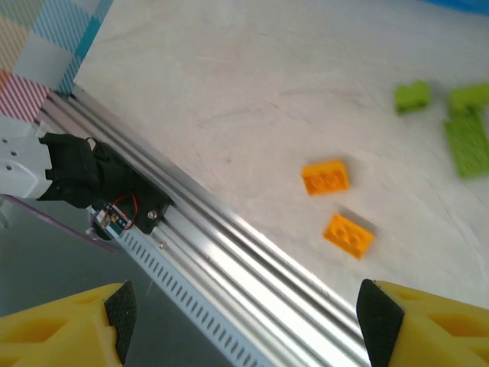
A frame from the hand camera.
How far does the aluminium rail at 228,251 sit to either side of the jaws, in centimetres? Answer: Left by 2 centimetres.
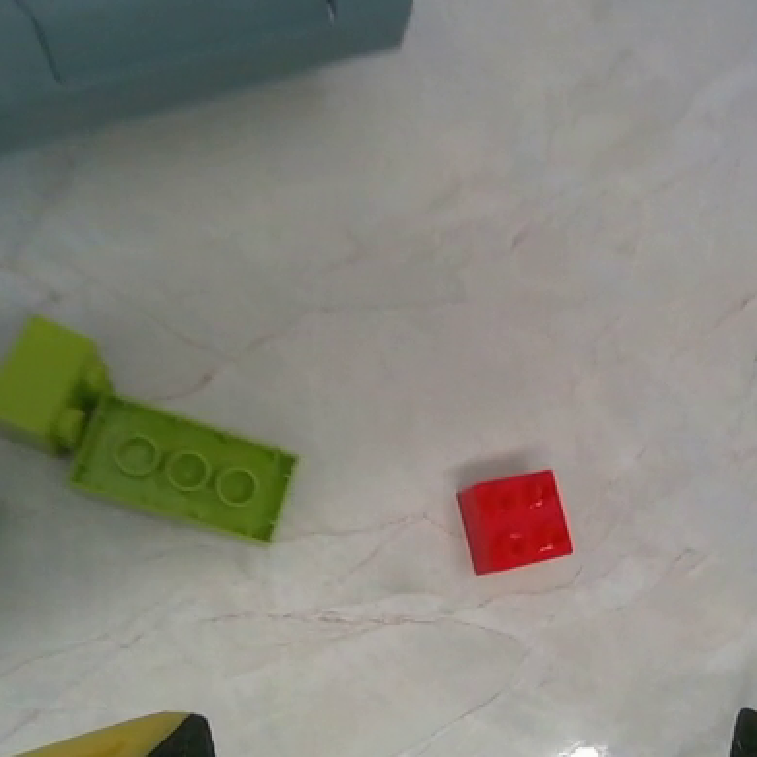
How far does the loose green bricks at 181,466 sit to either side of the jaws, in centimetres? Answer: Left by 9 centimetres.
